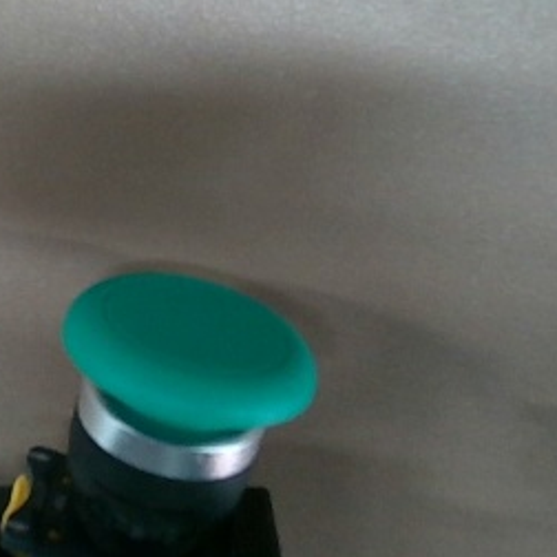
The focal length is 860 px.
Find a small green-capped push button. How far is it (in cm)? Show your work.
Pixel: (195, 363)
Endpoints: (71, 356), (312, 356)
Size in pixels = 312 − 71 = 241 px
Real size ≈ 3.6 cm
Distance = focal length × real size ÷ size in pixels = 860 × 3.6 ÷ 241 = 12.8 cm
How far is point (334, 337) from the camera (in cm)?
16.0
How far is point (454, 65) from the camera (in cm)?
14.8
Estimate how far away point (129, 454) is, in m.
0.12
